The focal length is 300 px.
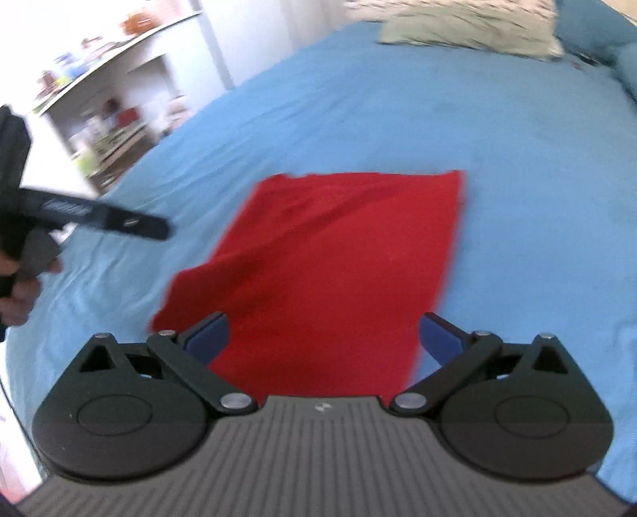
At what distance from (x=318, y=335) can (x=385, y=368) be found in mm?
62

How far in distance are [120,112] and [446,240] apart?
1.174m

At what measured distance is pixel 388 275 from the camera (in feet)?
0.857

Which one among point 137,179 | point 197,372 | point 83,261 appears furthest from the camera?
point 137,179

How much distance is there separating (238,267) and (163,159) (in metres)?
0.415

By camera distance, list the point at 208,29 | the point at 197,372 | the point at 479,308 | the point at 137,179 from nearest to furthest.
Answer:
1. the point at 197,372
2. the point at 479,308
3. the point at 137,179
4. the point at 208,29

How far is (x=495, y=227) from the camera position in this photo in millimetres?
274

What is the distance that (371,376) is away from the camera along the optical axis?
20.3cm

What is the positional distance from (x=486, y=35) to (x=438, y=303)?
927mm

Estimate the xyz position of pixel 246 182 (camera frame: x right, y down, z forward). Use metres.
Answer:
(-0.112, -0.105, 0.412)

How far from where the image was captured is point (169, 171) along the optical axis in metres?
0.488

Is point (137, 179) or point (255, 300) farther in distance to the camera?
point (137, 179)

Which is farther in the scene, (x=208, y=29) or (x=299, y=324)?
(x=208, y=29)

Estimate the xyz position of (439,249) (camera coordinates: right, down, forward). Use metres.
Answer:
(0.110, -0.004, 0.265)

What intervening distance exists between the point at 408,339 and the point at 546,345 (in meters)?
0.150

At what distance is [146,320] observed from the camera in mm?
284

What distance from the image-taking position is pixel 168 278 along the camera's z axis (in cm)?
31.9

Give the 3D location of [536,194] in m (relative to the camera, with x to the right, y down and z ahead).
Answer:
(0.265, -0.075, 0.292)

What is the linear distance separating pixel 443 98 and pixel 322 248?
0.439 meters

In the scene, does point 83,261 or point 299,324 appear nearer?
point 299,324

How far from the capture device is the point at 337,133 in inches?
17.98

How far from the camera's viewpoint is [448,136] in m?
0.404

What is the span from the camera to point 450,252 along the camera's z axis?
26.2 centimetres
